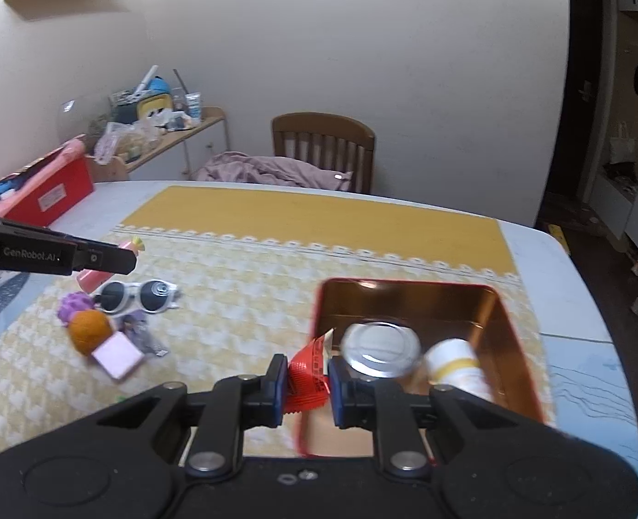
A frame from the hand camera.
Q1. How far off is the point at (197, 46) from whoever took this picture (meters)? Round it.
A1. 1.11m

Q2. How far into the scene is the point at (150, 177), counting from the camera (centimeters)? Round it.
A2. 89cm

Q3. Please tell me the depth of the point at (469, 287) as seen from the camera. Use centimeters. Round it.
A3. 32cm

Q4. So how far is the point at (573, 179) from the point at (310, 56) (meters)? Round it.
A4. 2.62m

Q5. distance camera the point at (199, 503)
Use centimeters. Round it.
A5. 4cm

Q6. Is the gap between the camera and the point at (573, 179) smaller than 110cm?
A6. Nope

